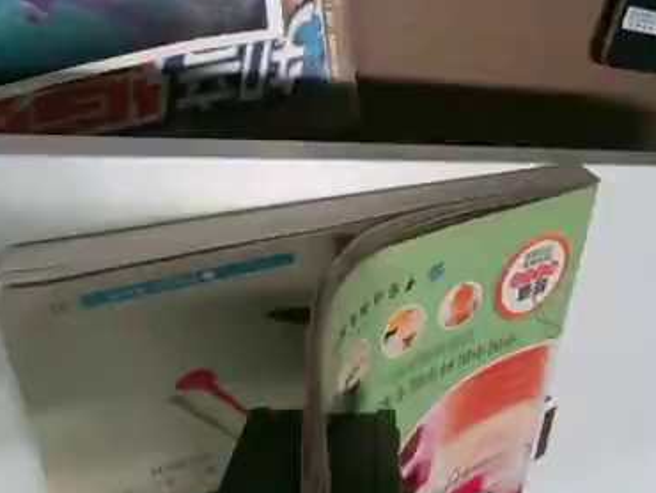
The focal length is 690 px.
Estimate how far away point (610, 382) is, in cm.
29.2
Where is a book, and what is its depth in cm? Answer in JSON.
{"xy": [408, 300], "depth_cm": 18.6}
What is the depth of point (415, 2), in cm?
29.7
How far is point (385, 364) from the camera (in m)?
0.191
